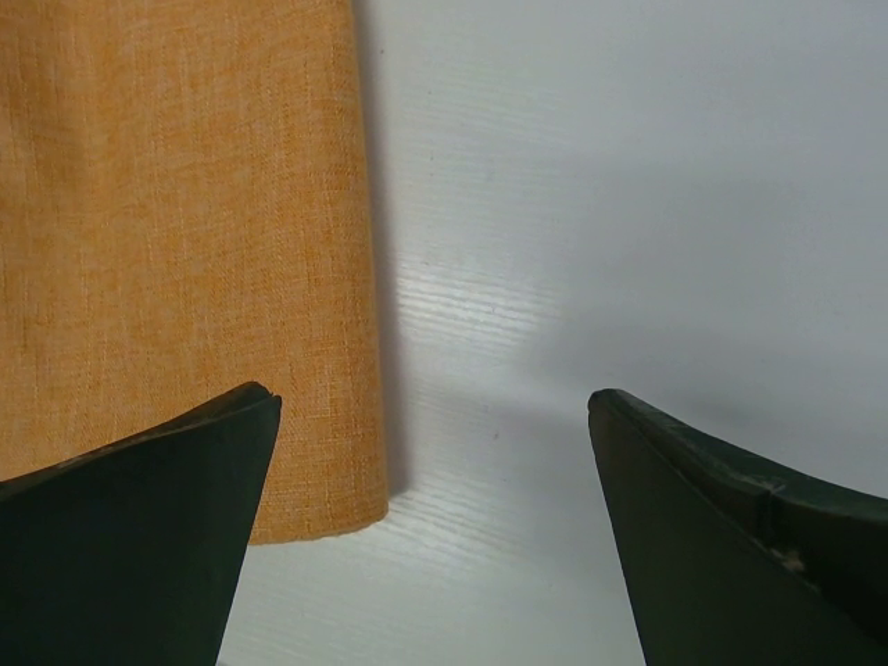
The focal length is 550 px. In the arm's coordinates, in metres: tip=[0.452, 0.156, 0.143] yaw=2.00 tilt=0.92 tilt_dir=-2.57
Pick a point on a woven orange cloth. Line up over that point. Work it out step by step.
Woven orange cloth: pixel (186, 257)
Where the gripper would land: (482, 383)
Offset right in the picture ~ -0.145 m
Offset up in the picture ~ 0.062 m
Picture right, in the arm's axes = (cos(yaw), sin(yaw)) = (cos(2.00), sin(2.00)) = (-0.416, 0.909)
Picture up, in the arm's axes = (-sin(yaw), cos(yaw)) = (-0.909, -0.416)
Move = offset right * picture right + offset up * picture up = -0.145 * (-0.416, 0.909) + 0.062 * (-0.909, -0.416) = (0.004, -0.158) m
Goal = tip + move = (0.452, 0.156) + (0.004, -0.158) = (0.456, -0.002) m
Length of the move = sqrt(0.004**2 + (-0.158)**2) = 0.158 m
Lined up already (within 0.02 m)? 0.158 >= 0.02, so no
